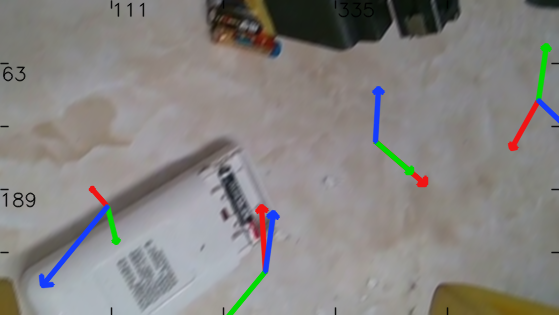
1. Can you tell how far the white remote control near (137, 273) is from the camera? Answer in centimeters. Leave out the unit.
22.8
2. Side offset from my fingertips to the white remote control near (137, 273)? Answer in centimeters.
left by 3.8
